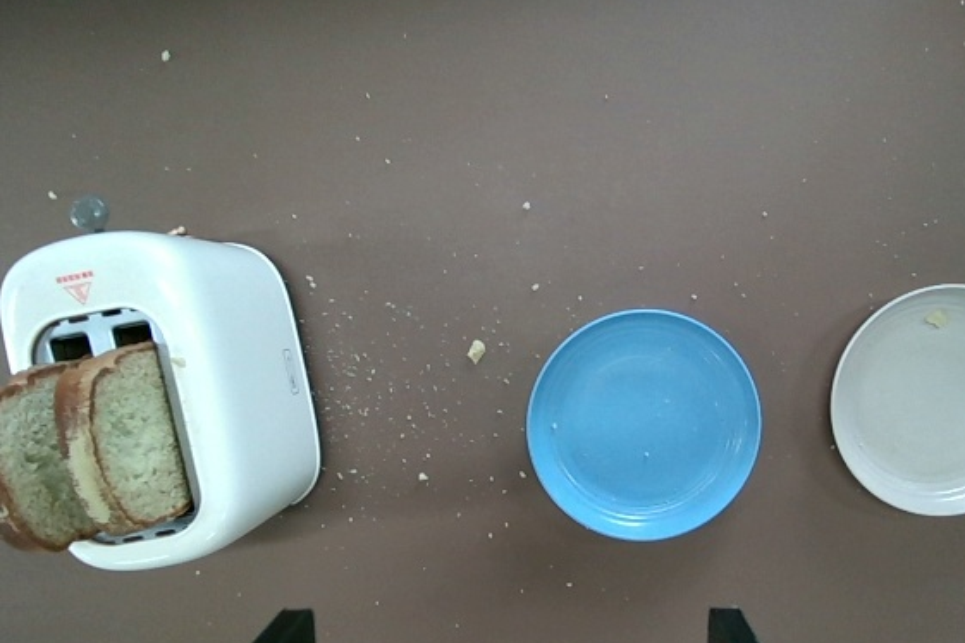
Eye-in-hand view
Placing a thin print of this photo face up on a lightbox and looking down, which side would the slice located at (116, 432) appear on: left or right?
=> left
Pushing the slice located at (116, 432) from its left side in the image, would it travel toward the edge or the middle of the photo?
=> the middle
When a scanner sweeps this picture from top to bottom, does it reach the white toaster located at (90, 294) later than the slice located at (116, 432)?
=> no
